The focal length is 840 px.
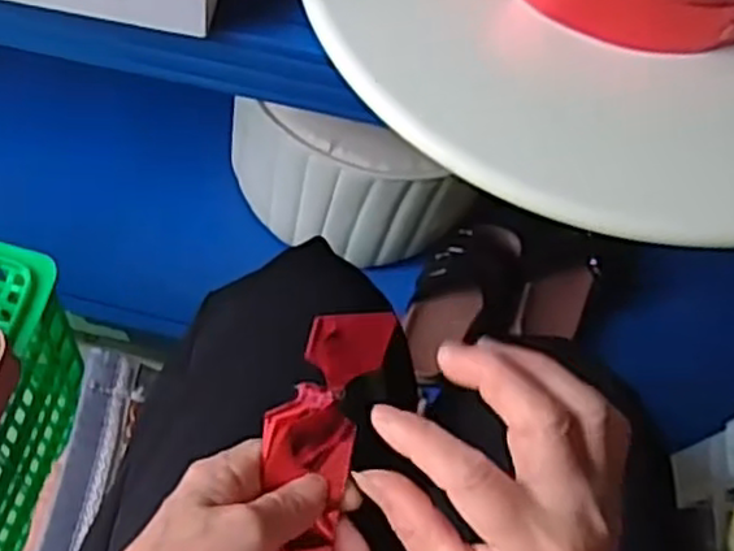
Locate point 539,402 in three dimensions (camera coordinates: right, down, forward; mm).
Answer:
(56, 44, 312)

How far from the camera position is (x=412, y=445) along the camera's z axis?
319 millimetres

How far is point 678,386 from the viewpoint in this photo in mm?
1088

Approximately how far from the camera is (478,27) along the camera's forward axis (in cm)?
52.6

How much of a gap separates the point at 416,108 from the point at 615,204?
0.397ft

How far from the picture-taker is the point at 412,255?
1028 mm

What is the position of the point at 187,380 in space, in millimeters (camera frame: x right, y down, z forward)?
(-120, 69, 542)

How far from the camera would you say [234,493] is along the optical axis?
0.344 m

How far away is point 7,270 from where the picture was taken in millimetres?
674

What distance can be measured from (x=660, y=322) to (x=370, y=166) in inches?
16.54

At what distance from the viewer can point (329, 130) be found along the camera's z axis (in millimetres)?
858

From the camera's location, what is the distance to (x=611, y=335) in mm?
1066

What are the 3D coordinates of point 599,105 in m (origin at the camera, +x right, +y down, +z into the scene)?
(0.129, -0.099, 0.538)

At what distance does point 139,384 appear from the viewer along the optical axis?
57.3 cm
